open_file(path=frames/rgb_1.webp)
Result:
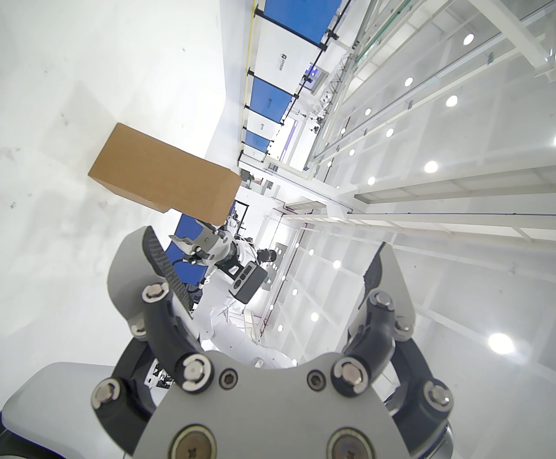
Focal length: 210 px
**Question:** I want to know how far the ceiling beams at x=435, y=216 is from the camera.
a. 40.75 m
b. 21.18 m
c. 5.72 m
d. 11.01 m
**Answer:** c.

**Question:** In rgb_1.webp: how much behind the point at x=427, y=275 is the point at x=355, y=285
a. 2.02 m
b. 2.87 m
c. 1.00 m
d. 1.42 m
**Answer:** d.

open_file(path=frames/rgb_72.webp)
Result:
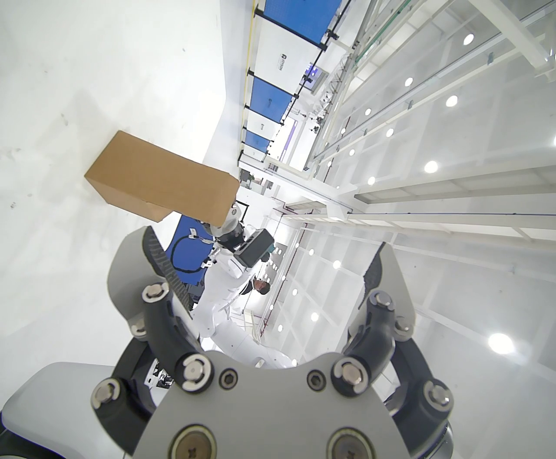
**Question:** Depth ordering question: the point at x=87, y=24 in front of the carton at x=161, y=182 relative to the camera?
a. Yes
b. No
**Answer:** a.

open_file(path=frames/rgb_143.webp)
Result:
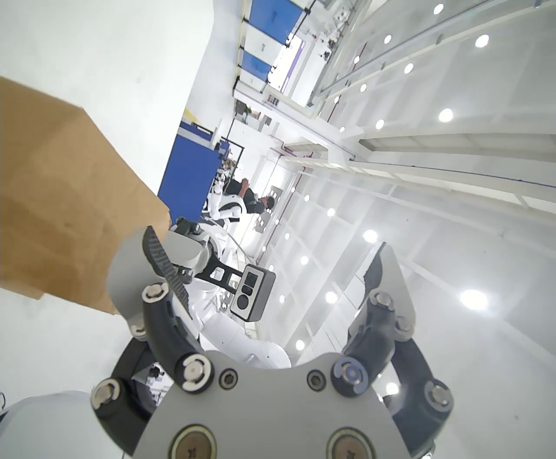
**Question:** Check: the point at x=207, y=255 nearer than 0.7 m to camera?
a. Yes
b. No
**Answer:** a.

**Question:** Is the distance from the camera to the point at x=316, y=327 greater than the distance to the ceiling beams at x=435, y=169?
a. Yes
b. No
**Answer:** a.

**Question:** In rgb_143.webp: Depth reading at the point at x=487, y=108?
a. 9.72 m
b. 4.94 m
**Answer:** b.

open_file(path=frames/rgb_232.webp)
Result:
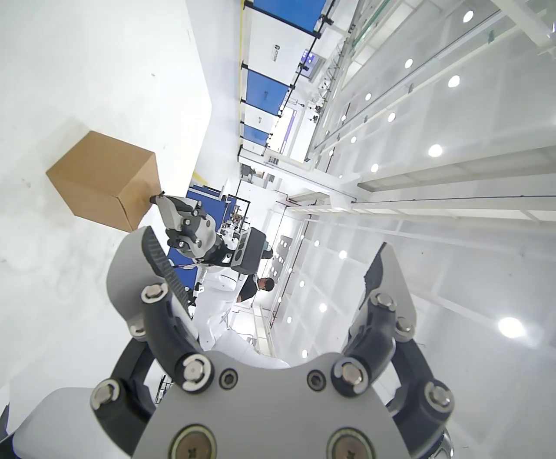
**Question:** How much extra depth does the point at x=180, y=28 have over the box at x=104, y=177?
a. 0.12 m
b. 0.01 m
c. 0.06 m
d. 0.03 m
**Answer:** a.

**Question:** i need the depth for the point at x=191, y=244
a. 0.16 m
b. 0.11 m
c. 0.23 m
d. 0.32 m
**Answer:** d.

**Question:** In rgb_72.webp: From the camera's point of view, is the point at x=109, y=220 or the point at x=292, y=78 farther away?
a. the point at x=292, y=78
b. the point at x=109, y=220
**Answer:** a.

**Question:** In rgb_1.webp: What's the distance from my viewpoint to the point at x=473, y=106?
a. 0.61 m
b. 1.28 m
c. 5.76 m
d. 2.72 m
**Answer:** c.

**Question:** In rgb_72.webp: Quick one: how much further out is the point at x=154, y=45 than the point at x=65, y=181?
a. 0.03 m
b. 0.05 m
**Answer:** b.

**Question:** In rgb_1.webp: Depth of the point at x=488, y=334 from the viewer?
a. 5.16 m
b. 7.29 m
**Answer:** a.

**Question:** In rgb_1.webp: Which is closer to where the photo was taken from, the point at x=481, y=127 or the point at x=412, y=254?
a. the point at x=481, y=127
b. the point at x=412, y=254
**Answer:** a.

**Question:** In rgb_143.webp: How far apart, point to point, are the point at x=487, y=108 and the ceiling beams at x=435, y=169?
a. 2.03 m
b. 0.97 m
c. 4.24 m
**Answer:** a.

